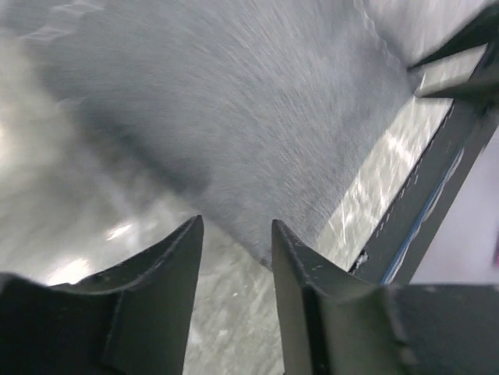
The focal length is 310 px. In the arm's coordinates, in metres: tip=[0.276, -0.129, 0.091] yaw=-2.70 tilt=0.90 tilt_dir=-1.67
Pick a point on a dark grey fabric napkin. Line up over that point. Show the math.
Dark grey fabric napkin: pixel (259, 101)
Spot straight below the gripper: (178, 199)
Offset right in the image ≈ 0.066 m
Offset up in the image ≈ 0.073 m
Image right, in the arm's axes = (cos(yaw), sin(yaw)) = (cos(-2.70), sin(-2.70)) = (-0.904, -0.427)
Image up, in the arm's axes = (-sin(yaw), cos(yaw)) = (0.427, -0.904)
Move = offset right × image right + offset up × image up = 0.066 × (-0.904, -0.427) + 0.073 × (0.427, -0.904) = (-0.028, -0.094) m
New position = tip + move = (0.276, -0.129) + (-0.028, -0.094) = (0.248, -0.223) m
Length of the move = √((-0.028)² + (-0.094)²) = 0.098 m
Lined up before moving (within 0.02 m)? 0.098 ≥ 0.02, so no
